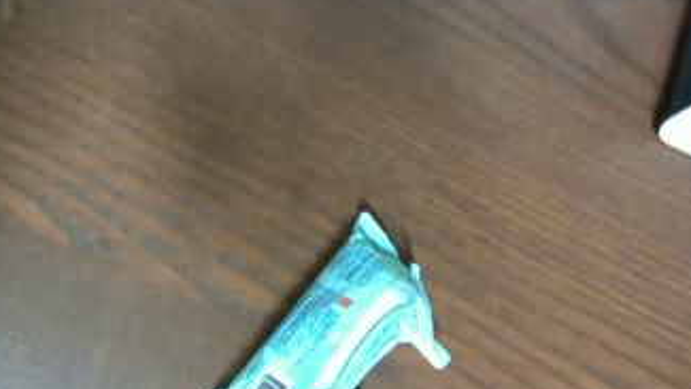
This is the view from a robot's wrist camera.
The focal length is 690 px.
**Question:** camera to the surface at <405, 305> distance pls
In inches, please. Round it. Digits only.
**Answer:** 13

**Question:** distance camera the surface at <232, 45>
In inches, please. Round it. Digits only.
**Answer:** 14

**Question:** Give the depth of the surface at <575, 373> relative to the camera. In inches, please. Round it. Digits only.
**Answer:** 16

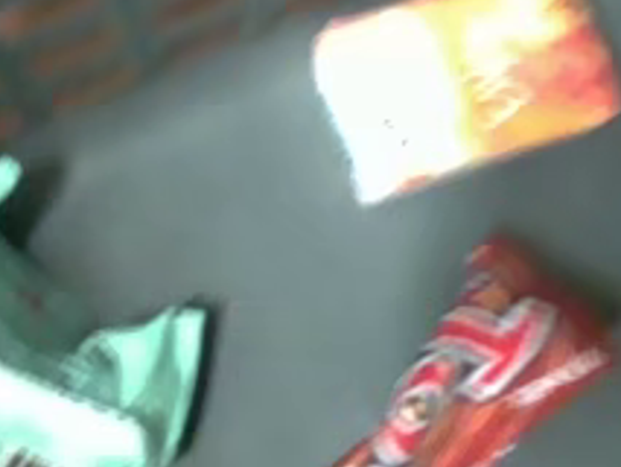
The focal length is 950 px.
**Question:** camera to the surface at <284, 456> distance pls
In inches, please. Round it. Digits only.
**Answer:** 11

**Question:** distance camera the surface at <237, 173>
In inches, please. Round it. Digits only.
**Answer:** 12

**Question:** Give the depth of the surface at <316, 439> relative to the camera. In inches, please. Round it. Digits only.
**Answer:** 11

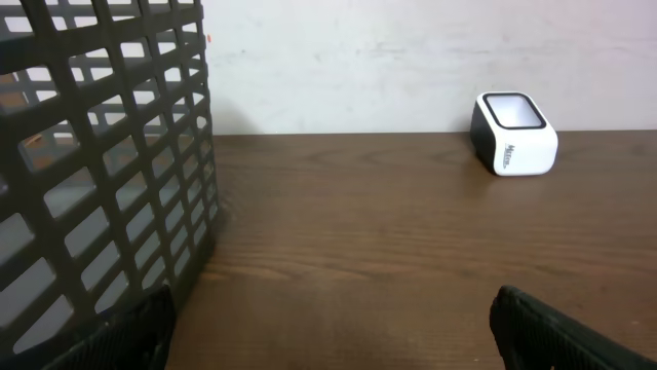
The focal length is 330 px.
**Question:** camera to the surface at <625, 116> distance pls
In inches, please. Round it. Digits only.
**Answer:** 24

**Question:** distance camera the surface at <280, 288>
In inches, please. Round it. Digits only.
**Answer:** 12

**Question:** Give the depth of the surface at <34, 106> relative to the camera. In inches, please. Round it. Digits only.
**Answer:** 5

